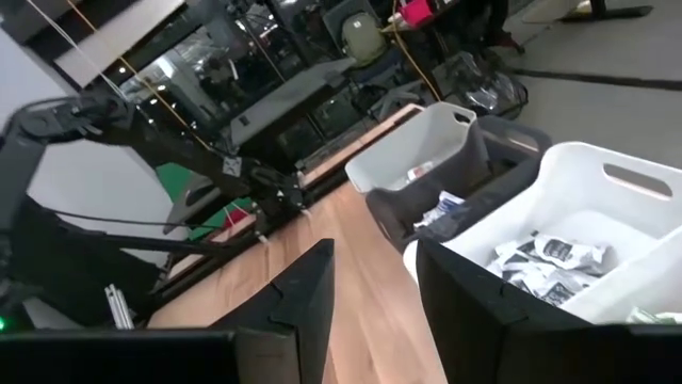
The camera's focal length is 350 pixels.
What's the z-distance of the spot at pixel (212,70) from the camera (meters)? Answer in a sentence. Seen from the camera, the spot at pixel (212,70) lies at a depth of 3.26 m.
Of the two, the spot at pixel (384,44) and the spot at pixel (335,335), which one is farther back? Answer in a sentence. Comparing the spot at pixel (384,44) with the spot at pixel (335,335), the object at greater depth is the spot at pixel (384,44).
What's nearer the camera in this picture, the spot at pixel (379,131) or the spot at pixel (652,186)? Answer in a sentence. In this photo, of the spot at pixel (379,131) and the spot at pixel (652,186), the one closer to the camera is the spot at pixel (652,186).
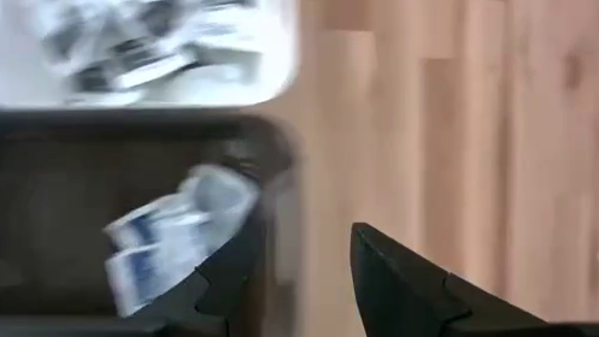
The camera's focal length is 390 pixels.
What's the z-distance of the spot at pixel (533,259) from the camera (meters)? Answer in a sentence. Seen from the camera, the spot at pixel (533,259) lies at a depth of 0.35 m.
Of the two, the spot at pixel (215,256) and the spot at pixel (574,1), which one is farther back? Answer in a sentence. Comparing the spot at pixel (215,256) with the spot at pixel (574,1), the object at greater depth is the spot at pixel (574,1).
What's nearer the camera in this picture, the spot at pixel (400,265) or the spot at pixel (506,290)? Answer in a sentence. In this photo, of the spot at pixel (400,265) and the spot at pixel (506,290), the one closer to the camera is the spot at pixel (400,265).
